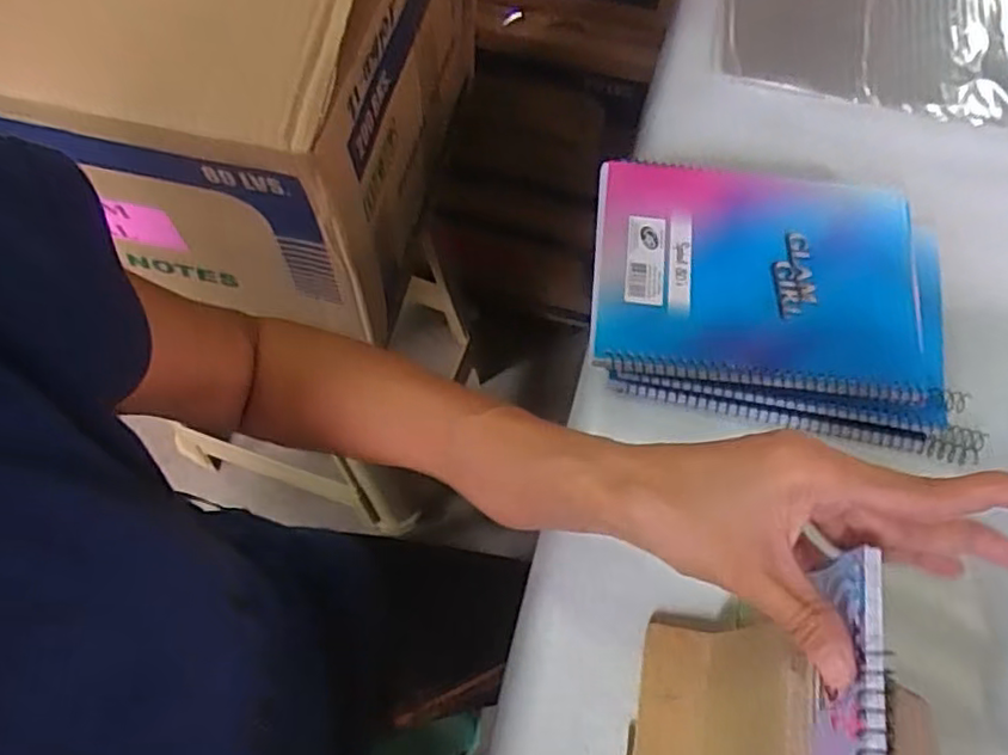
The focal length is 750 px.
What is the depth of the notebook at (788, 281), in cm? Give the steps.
Opposite edges: (595, 262), (941, 300)
Physical span ≈ 21.7 cm
Apparent span = √((941 − 595)² + (300 − 262)²) = 348 px
Distance = focal length × physical span ÷ apparent span = 750 × 21.7 ÷ 348 = 46.8 cm
